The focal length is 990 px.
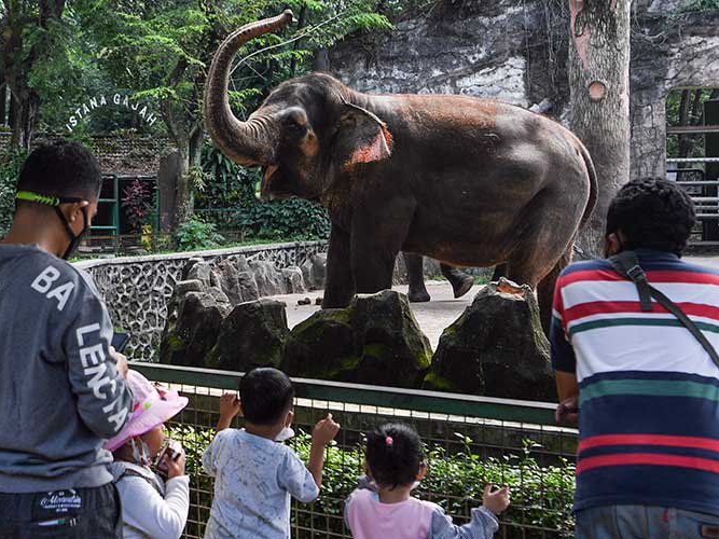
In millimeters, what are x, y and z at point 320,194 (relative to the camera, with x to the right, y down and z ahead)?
(-253, -487, 6465)

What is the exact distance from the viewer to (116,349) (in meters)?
2.46

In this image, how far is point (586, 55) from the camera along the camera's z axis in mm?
11324

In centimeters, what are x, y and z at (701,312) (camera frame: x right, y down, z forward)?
(76, 9, 223)

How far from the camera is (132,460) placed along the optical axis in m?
2.49

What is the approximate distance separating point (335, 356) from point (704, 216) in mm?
15863

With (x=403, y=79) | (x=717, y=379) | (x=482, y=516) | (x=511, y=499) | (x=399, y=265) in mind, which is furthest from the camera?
(x=403, y=79)

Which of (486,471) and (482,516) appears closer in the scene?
(482,516)

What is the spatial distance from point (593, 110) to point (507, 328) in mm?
6890

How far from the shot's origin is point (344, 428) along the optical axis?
3.25m

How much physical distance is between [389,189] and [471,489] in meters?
3.28

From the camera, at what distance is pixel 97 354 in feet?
7.20

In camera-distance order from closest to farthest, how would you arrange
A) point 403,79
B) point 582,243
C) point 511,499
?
point 511,499 → point 582,243 → point 403,79

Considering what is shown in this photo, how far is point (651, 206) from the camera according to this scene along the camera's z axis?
7.68 feet

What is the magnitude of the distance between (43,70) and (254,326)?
1722cm

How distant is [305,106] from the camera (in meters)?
6.40

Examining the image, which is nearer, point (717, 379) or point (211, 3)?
point (717, 379)

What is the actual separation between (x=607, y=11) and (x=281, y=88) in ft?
19.9

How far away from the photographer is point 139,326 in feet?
39.0

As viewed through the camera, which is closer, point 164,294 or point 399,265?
point 164,294

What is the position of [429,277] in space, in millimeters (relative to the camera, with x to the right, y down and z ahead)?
(1195, 138, 16995)

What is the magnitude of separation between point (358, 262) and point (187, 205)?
1256 centimetres

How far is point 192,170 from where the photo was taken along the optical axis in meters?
18.3
